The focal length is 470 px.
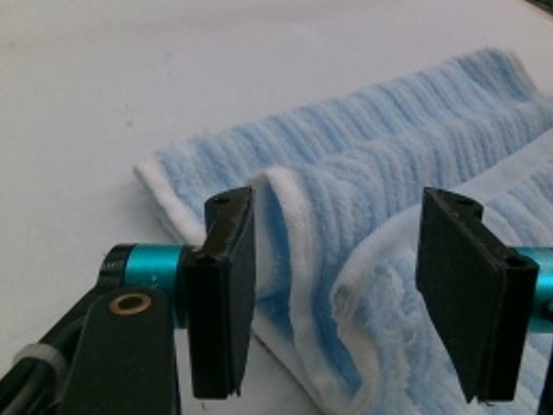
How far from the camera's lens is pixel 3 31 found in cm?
22.7

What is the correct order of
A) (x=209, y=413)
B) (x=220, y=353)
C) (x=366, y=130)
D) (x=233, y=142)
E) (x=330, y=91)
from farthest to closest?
1. (x=330, y=91)
2. (x=366, y=130)
3. (x=233, y=142)
4. (x=209, y=413)
5. (x=220, y=353)

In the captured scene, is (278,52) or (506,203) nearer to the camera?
(506,203)

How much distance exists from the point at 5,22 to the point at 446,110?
0.759 feet

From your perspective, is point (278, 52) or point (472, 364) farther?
point (278, 52)

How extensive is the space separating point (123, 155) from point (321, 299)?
4.08 inches

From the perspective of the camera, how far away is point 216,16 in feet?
0.96

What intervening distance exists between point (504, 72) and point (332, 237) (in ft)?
0.72

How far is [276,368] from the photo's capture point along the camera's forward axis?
138mm

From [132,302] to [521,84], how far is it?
0.29 metres

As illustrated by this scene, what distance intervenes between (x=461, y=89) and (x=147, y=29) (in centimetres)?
18.3

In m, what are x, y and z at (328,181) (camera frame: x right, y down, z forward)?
(0.016, -0.008, 0.148)

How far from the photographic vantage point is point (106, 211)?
0.549 ft

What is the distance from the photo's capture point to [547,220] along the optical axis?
19.4cm

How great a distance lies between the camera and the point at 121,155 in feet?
0.62

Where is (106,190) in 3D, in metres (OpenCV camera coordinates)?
(-0.062, -0.006, 0.174)

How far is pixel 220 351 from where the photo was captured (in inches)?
2.88

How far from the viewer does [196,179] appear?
176mm

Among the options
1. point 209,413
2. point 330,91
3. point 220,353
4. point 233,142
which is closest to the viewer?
point 220,353

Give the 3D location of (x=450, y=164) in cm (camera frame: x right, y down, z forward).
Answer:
(7.4, -1.8, 19.4)

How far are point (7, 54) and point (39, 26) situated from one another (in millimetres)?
31

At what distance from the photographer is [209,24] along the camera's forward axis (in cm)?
28.1

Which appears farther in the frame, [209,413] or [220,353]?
[209,413]
